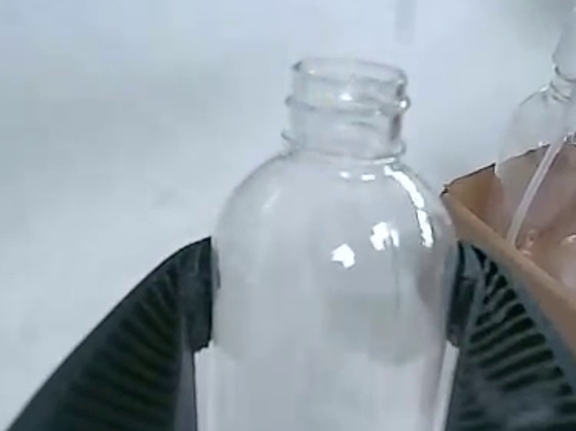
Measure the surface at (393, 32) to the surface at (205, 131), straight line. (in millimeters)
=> They're about 179mm apart.
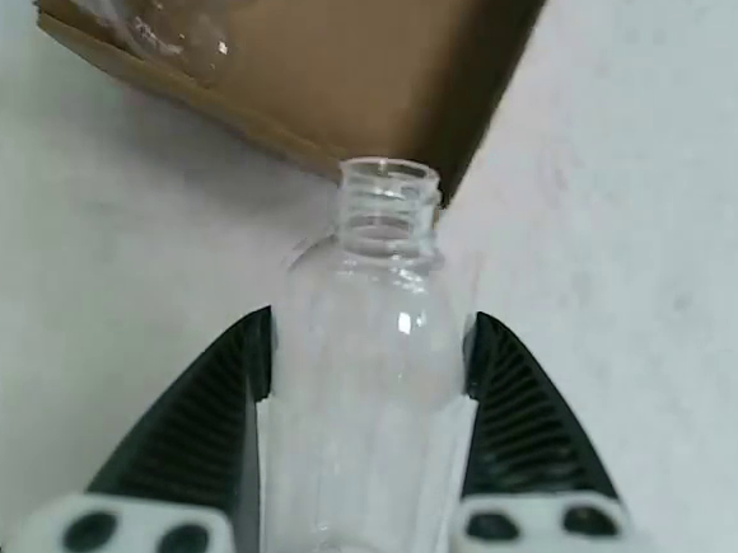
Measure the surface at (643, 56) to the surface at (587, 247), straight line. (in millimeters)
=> They're about 86mm apart.
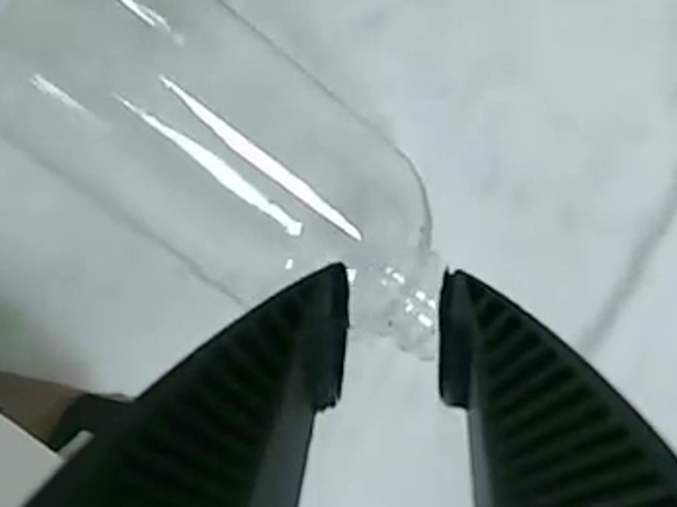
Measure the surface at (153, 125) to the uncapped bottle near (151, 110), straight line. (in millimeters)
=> They're about 3mm apart.
